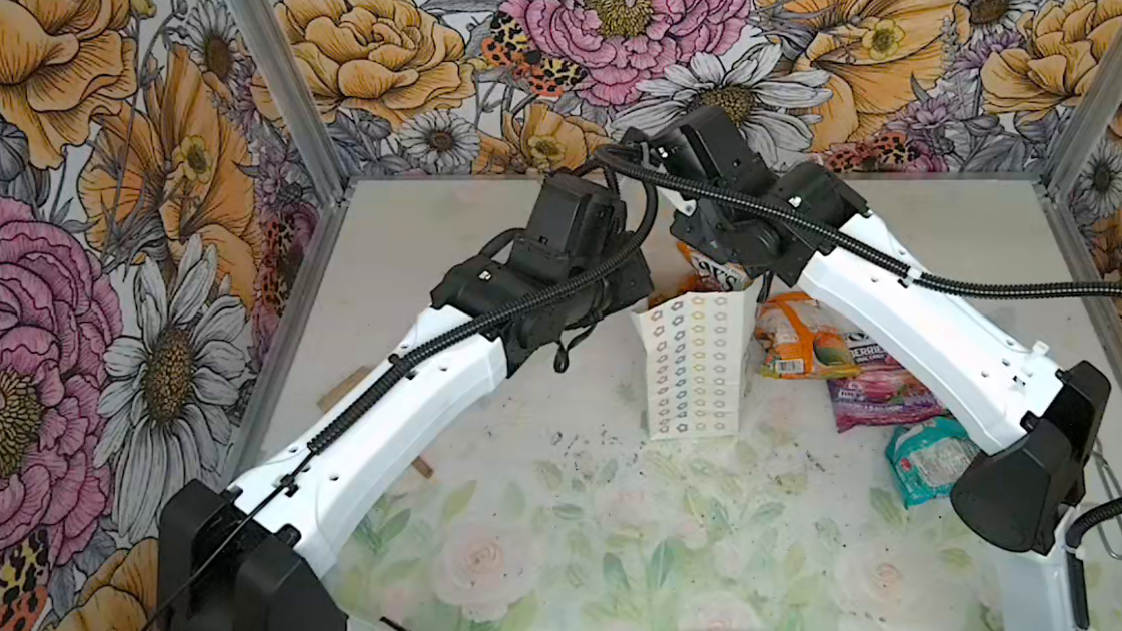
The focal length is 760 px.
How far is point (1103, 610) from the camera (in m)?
0.826
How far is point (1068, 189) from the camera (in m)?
1.262
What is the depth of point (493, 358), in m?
0.528
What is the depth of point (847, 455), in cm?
94.0
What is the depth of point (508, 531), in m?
0.880
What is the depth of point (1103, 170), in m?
1.161
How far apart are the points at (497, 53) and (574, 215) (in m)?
0.592
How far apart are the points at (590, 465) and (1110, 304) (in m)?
0.811
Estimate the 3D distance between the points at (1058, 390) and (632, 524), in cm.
53.5
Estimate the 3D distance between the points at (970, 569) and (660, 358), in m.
0.426
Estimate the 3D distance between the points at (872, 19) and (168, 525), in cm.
97.3
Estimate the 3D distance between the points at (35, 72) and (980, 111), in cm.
116.4
